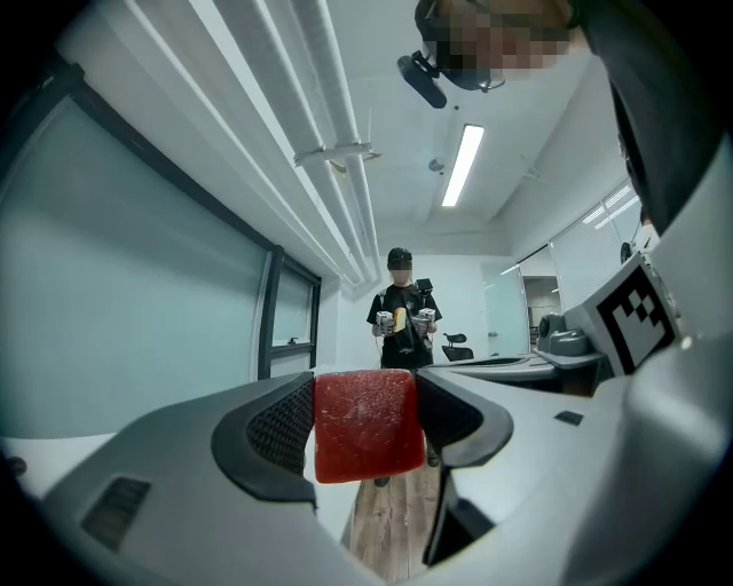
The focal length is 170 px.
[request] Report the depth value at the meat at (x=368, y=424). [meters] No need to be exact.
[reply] 0.1m
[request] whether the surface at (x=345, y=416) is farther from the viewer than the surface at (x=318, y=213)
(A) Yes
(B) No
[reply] B
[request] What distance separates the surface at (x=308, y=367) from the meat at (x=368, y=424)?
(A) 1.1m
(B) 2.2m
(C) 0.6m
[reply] B
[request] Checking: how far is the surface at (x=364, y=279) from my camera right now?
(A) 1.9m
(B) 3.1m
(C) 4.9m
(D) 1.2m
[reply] B
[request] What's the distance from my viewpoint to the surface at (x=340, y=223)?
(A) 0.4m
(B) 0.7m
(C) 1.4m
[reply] C
